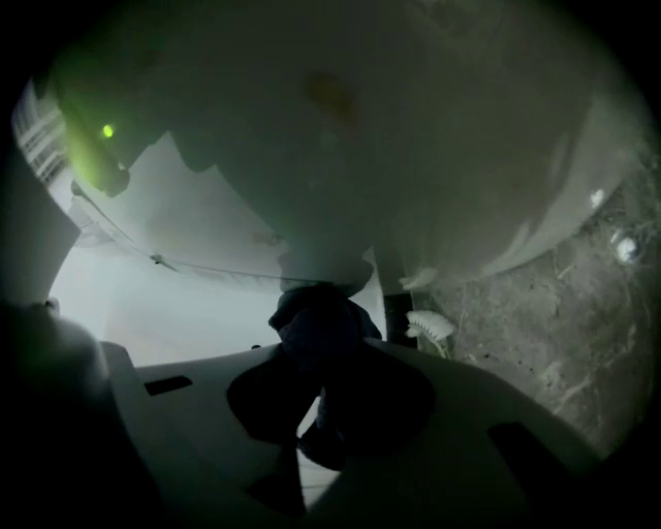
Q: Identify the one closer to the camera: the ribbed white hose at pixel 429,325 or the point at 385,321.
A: the ribbed white hose at pixel 429,325
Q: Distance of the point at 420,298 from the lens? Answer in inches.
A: 14.2 inches
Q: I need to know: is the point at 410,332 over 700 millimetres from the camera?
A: no
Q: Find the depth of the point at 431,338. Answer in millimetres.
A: 260 millimetres
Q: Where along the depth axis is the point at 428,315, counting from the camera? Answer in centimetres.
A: 30.1 centimetres
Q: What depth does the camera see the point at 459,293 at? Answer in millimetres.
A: 259 millimetres
